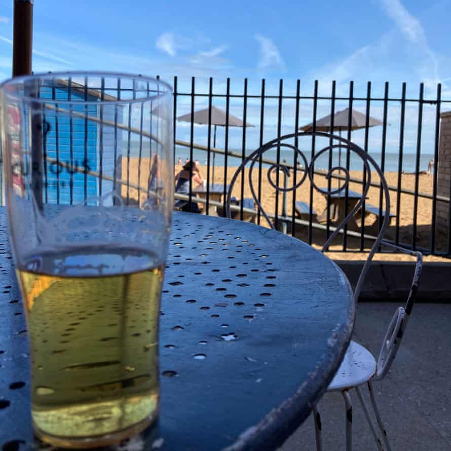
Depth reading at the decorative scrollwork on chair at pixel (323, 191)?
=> Approx. 1.95 metres.
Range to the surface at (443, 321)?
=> Approx. 2.35 metres.
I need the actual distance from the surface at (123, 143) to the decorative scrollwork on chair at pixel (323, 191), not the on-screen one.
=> Approx. 0.73 metres.
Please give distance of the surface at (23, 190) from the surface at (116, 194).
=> Approx. 0.16 metres.
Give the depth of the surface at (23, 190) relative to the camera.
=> Approx. 1.35 metres.
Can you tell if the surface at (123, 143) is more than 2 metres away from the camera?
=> No.
